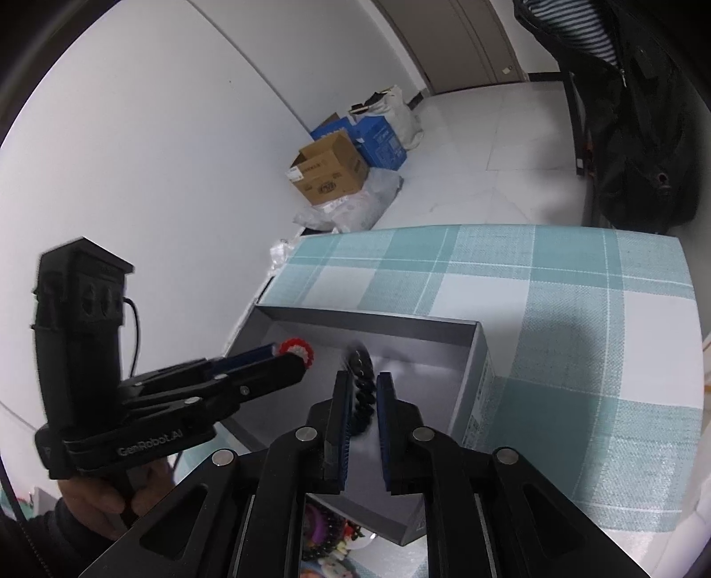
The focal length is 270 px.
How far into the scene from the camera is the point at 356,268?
275mm

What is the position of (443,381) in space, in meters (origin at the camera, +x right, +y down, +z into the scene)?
(0.050, 0.045, 0.160)

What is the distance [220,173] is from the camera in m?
0.855

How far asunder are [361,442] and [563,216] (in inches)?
32.91

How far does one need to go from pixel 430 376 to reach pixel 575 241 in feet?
0.501

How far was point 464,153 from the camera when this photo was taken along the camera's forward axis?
1.049 meters

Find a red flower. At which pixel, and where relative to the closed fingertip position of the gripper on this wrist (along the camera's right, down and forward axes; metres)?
(296, 349), offset (-0.039, -0.013, 0.025)

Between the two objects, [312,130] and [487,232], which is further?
[312,130]

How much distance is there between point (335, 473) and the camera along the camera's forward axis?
0.212 ft

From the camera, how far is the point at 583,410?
106 millimetres

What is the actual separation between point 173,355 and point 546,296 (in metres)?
1.088

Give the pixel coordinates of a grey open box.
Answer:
(478, 378)

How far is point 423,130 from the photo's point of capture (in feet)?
4.551

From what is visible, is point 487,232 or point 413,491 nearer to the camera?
point 413,491

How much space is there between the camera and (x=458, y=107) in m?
1.391

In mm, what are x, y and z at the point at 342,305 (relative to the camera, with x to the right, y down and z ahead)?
(-19, -3, 255)

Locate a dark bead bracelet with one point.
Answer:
(321, 529)

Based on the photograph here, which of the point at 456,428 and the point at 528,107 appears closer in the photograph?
the point at 456,428

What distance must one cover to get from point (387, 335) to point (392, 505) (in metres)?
0.102

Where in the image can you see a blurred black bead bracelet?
(361, 382)

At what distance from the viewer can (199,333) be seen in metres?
0.913
